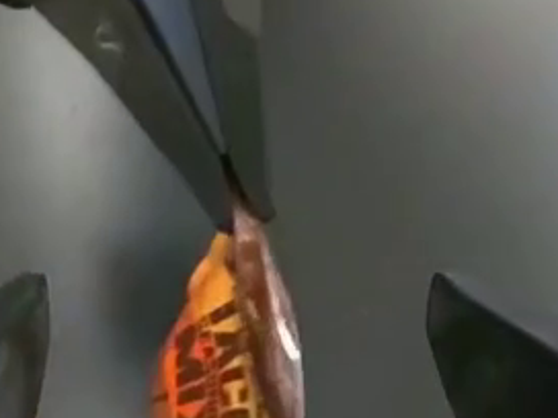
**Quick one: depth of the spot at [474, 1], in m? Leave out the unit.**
0.344

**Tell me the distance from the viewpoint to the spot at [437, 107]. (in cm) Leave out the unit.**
30.7

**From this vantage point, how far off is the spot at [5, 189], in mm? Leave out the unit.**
262

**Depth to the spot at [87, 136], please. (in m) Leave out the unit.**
0.279

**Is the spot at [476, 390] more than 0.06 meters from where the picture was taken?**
Yes

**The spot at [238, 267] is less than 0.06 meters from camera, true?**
No

